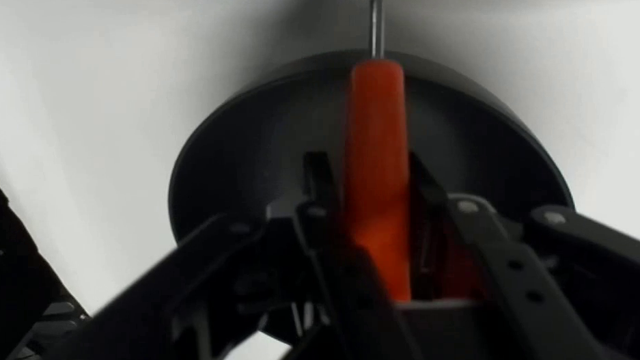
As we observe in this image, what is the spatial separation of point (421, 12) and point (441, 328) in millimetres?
162

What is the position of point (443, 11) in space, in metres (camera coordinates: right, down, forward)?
(0.052, -0.071, 0.215)

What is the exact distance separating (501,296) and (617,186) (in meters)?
0.182

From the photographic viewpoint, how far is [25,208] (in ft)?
1.245

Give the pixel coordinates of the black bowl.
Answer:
(256, 160)

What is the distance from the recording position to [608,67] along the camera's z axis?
211 mm

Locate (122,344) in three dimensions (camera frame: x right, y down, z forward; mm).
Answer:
(-33, 28, 83)

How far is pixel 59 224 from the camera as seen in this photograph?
385mm

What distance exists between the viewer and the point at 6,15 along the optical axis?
0.889 ft

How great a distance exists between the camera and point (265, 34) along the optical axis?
0.793ft

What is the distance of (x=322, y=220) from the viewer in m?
0.124

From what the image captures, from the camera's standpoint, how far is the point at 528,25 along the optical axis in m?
0.210

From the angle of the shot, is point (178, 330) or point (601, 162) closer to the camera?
point (178, 330)

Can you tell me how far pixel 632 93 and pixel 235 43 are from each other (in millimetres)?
178

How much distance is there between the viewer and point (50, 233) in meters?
0.394

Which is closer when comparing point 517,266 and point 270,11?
point 517,266

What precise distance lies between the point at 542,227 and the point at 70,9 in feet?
0.834

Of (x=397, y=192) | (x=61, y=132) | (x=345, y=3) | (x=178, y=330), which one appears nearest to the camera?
(x=178, y=330)
